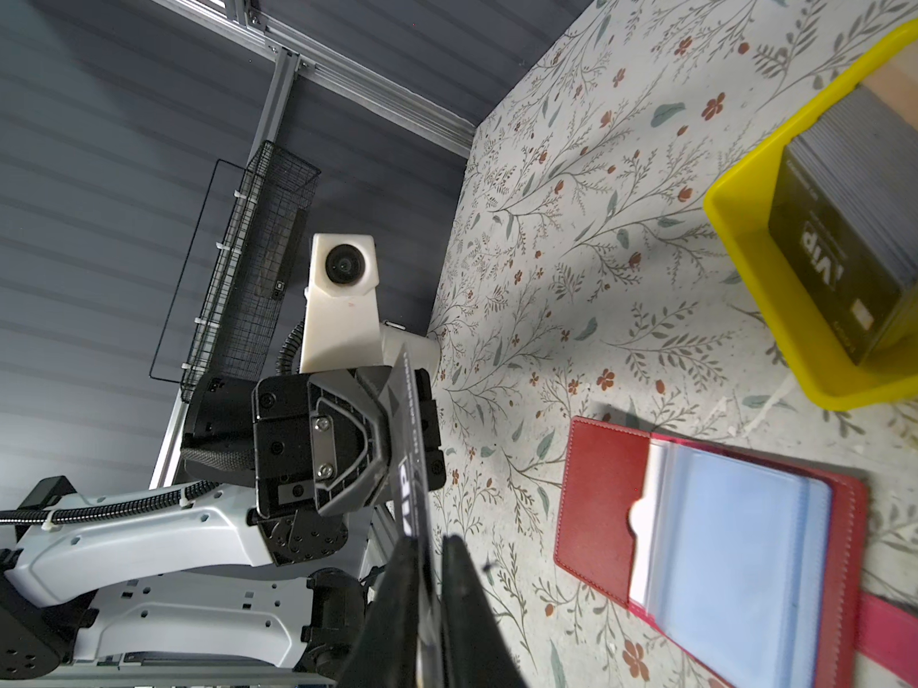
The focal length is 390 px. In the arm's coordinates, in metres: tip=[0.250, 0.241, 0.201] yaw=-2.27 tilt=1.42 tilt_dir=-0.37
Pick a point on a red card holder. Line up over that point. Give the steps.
Red card holder: pixel (608, 450)
Going straight down, the gripper lands at: (862, 626)
Offset right in the picture ≈ -0.078 m
Offset up in the picture ≈ 0.102 m
Picture right, in the arm's axes = (cos(yaw), sin(yaw)) = (cos(-2.27), sin(-2.27)) = (-0.644, -0.765)
Picture up, in the arm's axes = (-sin(yaw), cos(yaw)) = (0.765, -0.644)
Move = offset right * picture right + offset up * picture up = -0.078 * (-0.644, -0.765) + 0.102 * (0.765, -0.644) = (0.128, -0.006) m
Goal = tip + move = (0.250, 0.241) + (0.128, -0.006) = (0.378, 0.235) m
Distance to move = sqrt(0.128^2 + (-0.006)^2) = 0.128 m
Already lined up (within 0.02 m)? 0.128 >= 0.02, so no
